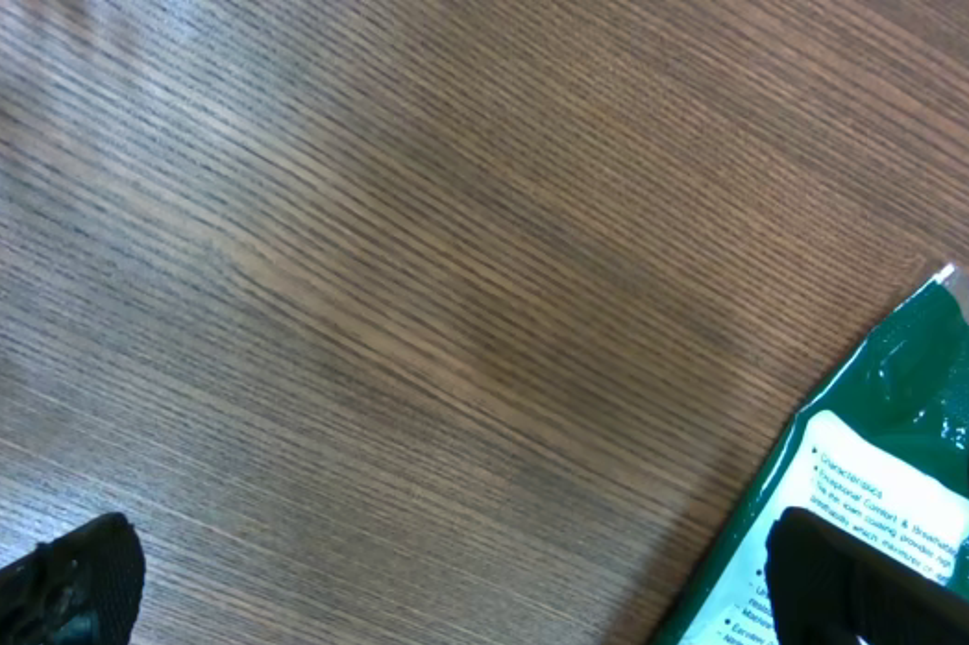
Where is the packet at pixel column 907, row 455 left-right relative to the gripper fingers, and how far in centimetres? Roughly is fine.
13 cm right

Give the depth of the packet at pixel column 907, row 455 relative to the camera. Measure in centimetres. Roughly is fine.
17 cm

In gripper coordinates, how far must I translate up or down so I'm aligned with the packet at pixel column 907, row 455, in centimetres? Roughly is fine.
3 cm down

